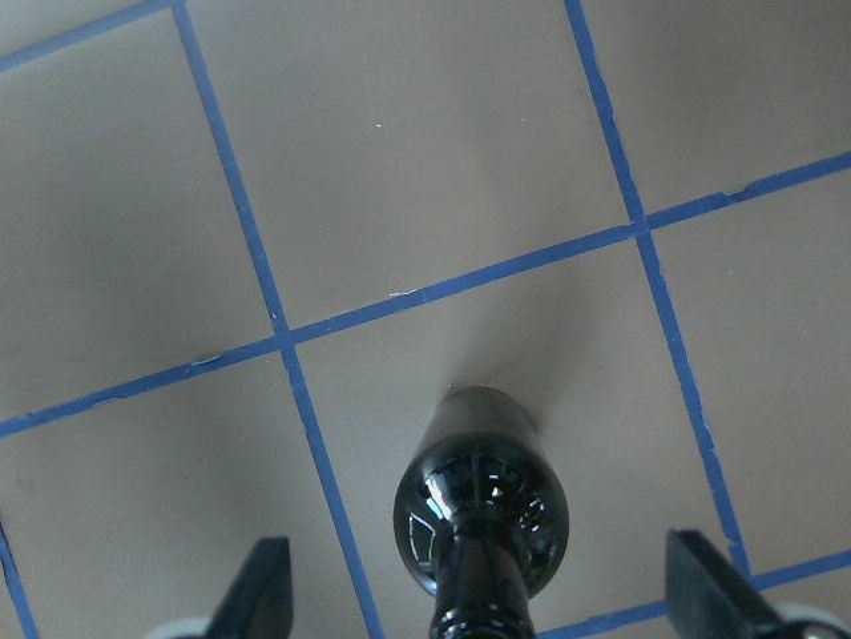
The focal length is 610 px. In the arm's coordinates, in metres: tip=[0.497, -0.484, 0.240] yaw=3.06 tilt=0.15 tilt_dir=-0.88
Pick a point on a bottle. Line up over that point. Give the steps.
Bottle: at (480, 509)
Spot straight below the gripper: (481, 473)
Error right in the image ≈ 0.000 m
Error up in the image ≈ -0.012 m
Image right, in the arm's axes = (cos(yaw), sin(yaw)) = (cos(3.06), sin(3.06)) = (-0.997, 0.082)
Image up, in the arm's axes = (-sin(yaw), cos(yaw)) = (-0.082, -0.997)
Move = error right × image right + error up × image up = 0.000 × (-0.997, 0.082) + (-0.012) × (-0.082, -0.997) = (0.001, 0.012) m
Goal = tip + move = (0.497, -0.484) + (0.001, 0.012) = (0.498, -0.472) m
Length of the move = √(0.001² + 0.012²) = 0.012 m
Lined up already (within 0.02 m)? 0.012 < 0.02, so yes
